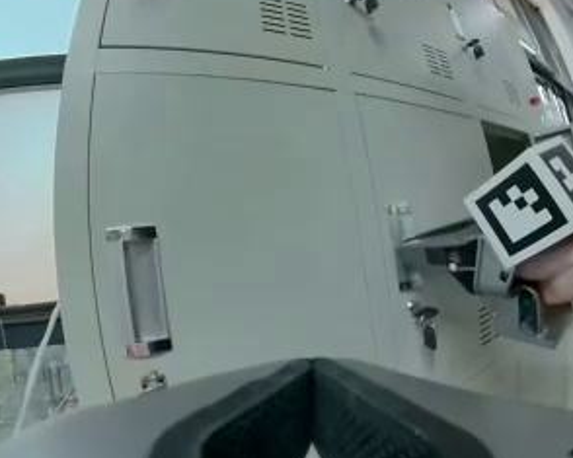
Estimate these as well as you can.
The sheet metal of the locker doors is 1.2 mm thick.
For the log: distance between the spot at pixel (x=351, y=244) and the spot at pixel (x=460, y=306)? 20.7 centimetres
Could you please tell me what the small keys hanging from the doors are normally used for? They are normally used to lock and unlock the doors.
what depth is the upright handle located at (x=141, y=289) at 22.9 centimetres
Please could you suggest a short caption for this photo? Gripper view of grey metal lockers
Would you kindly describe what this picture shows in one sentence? A wrist or hand-held gripper camera looks at pale grey metal lockers with keys in their locks, while a hand on the right holds another device bearing black-and-white square markers near a door handle.
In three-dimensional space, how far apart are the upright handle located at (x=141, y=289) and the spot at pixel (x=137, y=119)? 14.9 centimetres
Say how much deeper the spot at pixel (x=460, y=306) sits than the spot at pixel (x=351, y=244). 5.8 centimetres
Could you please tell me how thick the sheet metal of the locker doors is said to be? 1.2 mm
